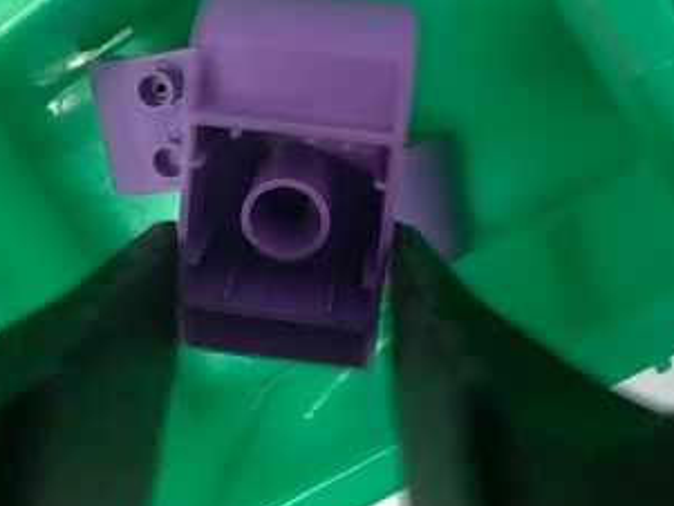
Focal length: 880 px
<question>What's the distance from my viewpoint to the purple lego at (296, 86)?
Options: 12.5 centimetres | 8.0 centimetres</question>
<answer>12.5 centimetres</answer>
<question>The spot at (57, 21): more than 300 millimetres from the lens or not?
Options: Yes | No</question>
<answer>No</answer>
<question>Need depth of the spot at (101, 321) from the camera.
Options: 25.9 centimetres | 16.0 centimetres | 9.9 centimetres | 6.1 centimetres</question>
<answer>9.9 centimetres</answer>
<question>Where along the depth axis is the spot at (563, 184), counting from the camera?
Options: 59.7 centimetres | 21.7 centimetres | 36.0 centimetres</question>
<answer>21.7 centimetres</answer>
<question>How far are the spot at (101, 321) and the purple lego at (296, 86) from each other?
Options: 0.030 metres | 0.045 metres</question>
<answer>0.045 metres</answer>
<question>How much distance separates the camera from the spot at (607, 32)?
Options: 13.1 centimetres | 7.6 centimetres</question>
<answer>13.1 centimetres</answer>
